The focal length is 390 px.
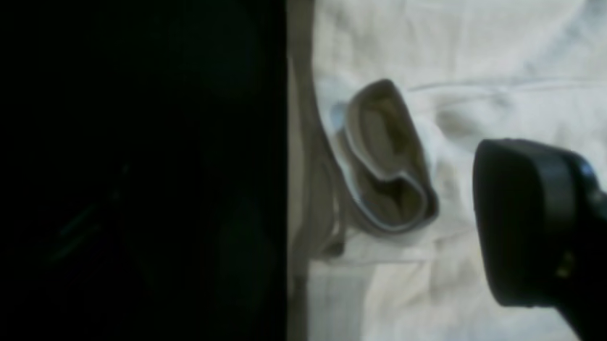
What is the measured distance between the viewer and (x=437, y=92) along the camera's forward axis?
0.154m

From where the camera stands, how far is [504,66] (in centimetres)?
16.5

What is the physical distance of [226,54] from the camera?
5.88 inches

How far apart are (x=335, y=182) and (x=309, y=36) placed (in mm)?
52

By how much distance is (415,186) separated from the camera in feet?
0.441

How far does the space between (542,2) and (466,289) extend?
0.135 metres

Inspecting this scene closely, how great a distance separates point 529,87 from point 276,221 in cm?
12.2

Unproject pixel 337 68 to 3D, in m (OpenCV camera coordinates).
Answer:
(0.013, -0.037, 0.145)

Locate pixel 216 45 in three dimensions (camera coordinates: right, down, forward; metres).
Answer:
(-0.031, -0.045, 0.149)

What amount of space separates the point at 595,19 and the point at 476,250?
0.127 meters

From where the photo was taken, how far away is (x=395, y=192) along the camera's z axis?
0.453ft

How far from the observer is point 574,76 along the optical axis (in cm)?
17.2

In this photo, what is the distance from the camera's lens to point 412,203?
0.135 m

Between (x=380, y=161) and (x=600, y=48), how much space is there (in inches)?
5.26

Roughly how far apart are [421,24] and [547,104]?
6.5 centimetres

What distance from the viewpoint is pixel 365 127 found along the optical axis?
0.139 metres

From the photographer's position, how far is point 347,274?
0.502 ft

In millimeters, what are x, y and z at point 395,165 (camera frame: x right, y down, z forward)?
(33, -2, 137)
